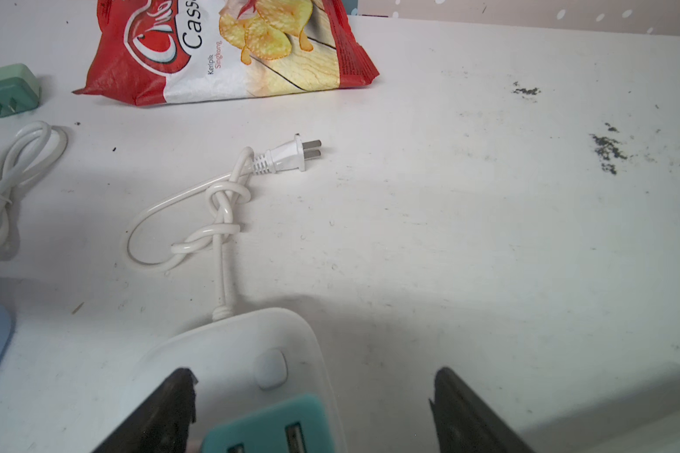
- Is the white power strip supposed to come closer to the camera or go farther from the camera to get to the two-pin plug at (289,154)?
a: closer
b: farther
- b
- From the camera's point of view, does the two-pin plug at (289,154) need to move closer or farther to get to the teal plug at (272,437)?
a: closer
b: farther
- a
- If only the gripper can move, must it move right to line up with the white power strip?
a: No
b: Yes
- a
